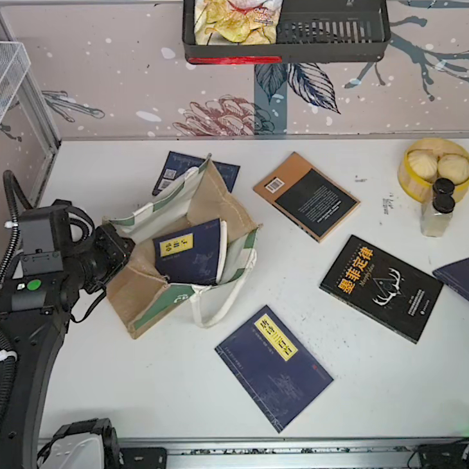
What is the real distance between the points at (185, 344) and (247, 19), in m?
0.62
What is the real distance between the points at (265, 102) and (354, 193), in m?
0.33
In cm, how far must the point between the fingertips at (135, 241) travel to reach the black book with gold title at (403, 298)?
53.1
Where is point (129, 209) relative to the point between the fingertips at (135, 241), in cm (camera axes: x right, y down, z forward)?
-0.4, -5.8, -2.3
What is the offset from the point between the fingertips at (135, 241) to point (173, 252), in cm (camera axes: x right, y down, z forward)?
4.0, 4.4, 15.7
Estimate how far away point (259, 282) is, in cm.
96.8
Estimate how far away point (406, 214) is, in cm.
108.1
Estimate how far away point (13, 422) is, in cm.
43.1
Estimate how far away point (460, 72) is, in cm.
113.8
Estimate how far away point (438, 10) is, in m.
1.01
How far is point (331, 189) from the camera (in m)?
1.11
